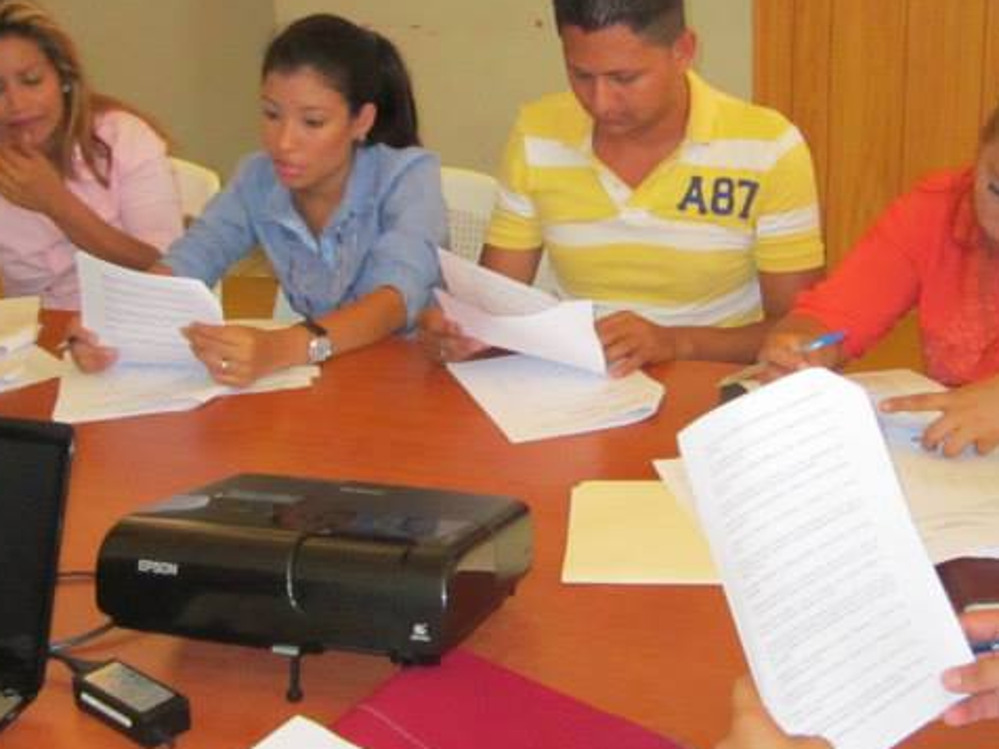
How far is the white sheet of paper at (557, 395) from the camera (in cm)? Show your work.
Endpoints: (460, 386), (664, 387)
Real size ≈ 25.7 cm
Size in the image = √((664 − 460)² + (387 − 386)²) = 204 px
Focal length ≈ 1590 px
Distance from the camera = focal length × real size ÷ size in the image = 1590 × 25.7 ÷ 204 = 200.3 cm
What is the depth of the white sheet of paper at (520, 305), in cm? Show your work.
Endpoints: (436, 291), (604, 351)
Real size ≈ 23.0 cm
Size in the image = √((604 − 436)² + (351 − 291)²) = 178 px
Distance from the camera = focal length × real size ÷ size in the image = 1590 × 23.0 ÷ 178 = 205.4 cm
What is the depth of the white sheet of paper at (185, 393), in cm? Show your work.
Endpoints: (57, 387), (318, 380)
Real size ≈ 34.5 cm
Size in the image = √((318 − 57)² + (387 − 380)²) = 261 px
Distance from the camera = focal length × real size ÷ size in the image = 1590 × 34.5 ÷ 261 = 210.2 cm
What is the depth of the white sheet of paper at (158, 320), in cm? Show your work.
Endpoints: (78, 286), (224, 322)
Real size ≈ 20.4 cm
Size in the image = √((224 − 78)² + (322 − 286)²) = 150 px
Distance from the camera = focal length × real size ÷ size in the image = 1590 × 20.4 ÷ 150 = 216.2 cm
